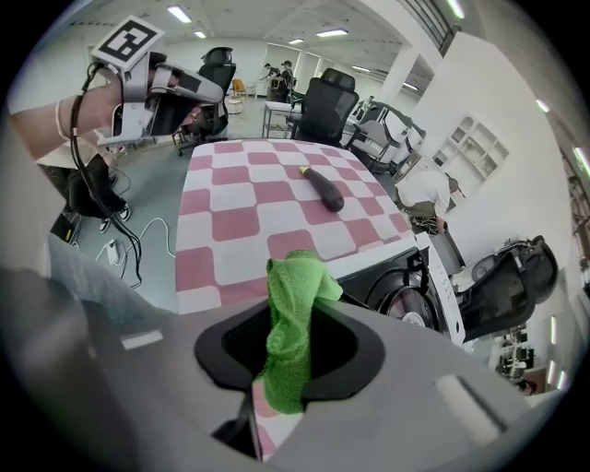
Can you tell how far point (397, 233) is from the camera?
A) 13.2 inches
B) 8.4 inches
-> A
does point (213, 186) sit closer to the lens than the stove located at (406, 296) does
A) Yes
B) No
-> B
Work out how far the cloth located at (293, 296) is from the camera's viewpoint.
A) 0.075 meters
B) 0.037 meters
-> A
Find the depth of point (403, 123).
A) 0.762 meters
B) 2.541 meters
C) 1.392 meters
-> C
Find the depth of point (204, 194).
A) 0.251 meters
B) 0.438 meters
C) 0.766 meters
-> A
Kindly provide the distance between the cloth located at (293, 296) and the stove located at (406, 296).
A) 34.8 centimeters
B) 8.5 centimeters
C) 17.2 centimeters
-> C
